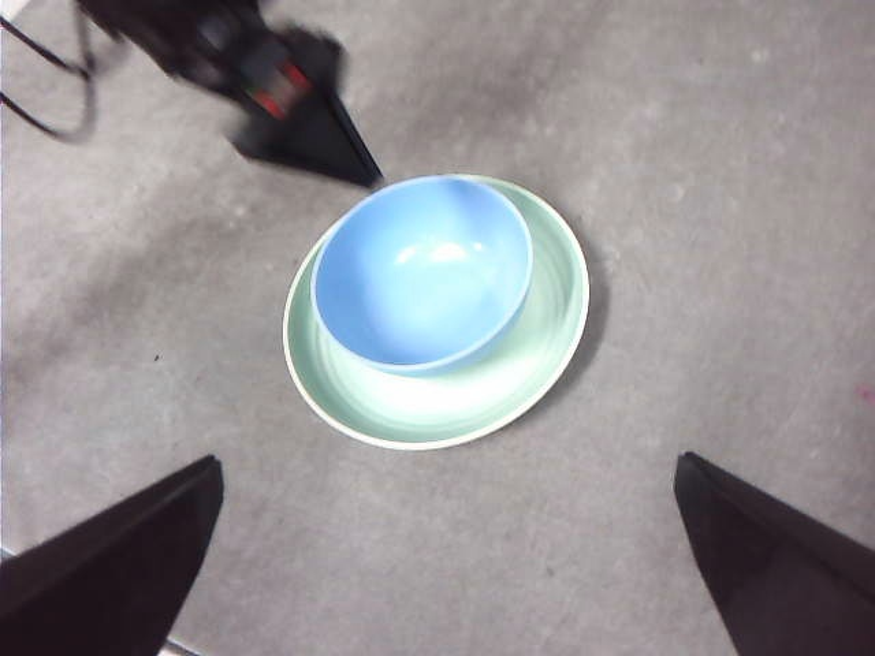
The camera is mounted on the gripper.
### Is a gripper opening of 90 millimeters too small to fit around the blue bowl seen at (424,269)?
Yep.

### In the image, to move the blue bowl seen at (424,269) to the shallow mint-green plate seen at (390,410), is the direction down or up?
down

